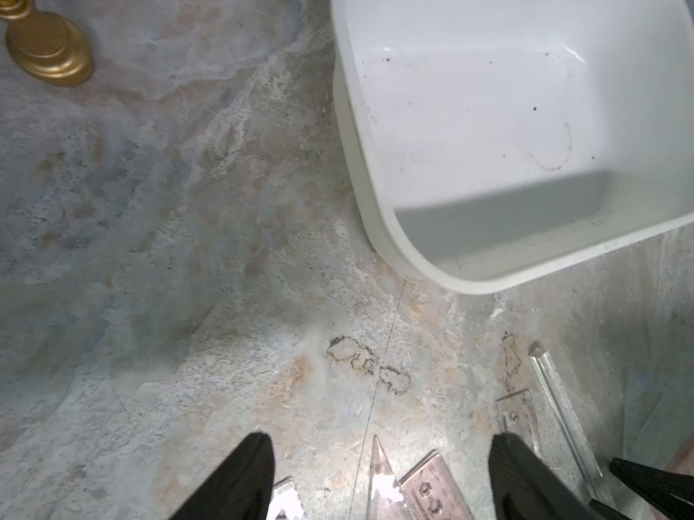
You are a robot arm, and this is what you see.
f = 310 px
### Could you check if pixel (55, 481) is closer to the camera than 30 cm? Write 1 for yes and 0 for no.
1

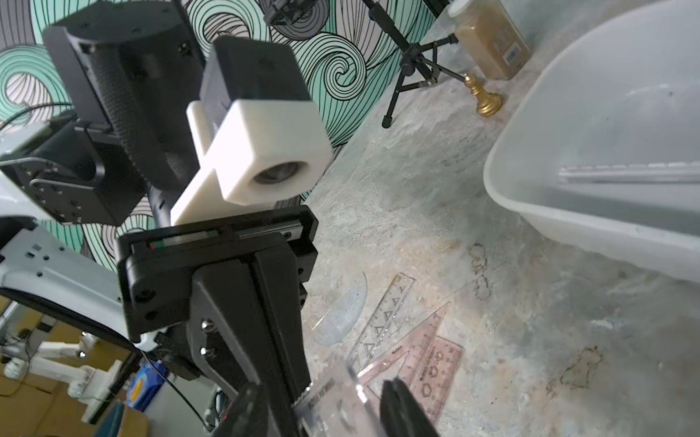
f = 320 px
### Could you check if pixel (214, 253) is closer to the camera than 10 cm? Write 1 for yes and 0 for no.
0

